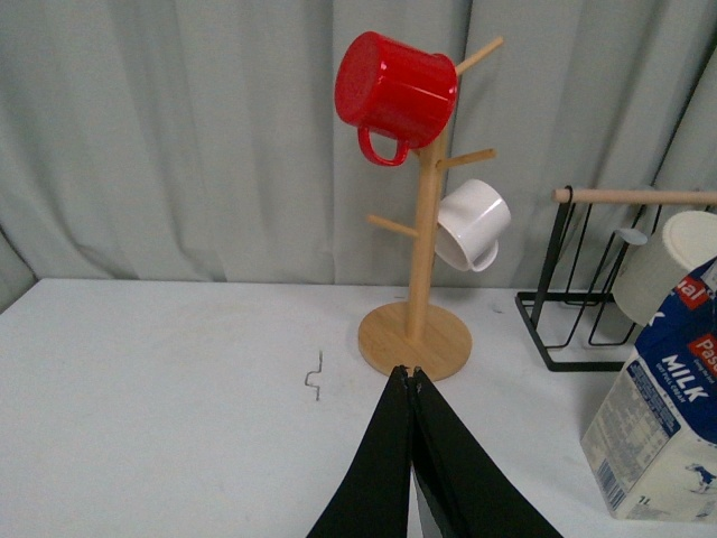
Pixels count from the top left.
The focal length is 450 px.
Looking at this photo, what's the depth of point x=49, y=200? Its depth is about 51.3 cm.
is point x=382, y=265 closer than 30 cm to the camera No
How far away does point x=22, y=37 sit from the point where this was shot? Around 41.2 cm.
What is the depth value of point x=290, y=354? It's 48.7 cm away.
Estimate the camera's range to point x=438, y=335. Estimated at 49.4 cm.
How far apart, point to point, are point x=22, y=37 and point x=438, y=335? Approximately 49.8 cm.
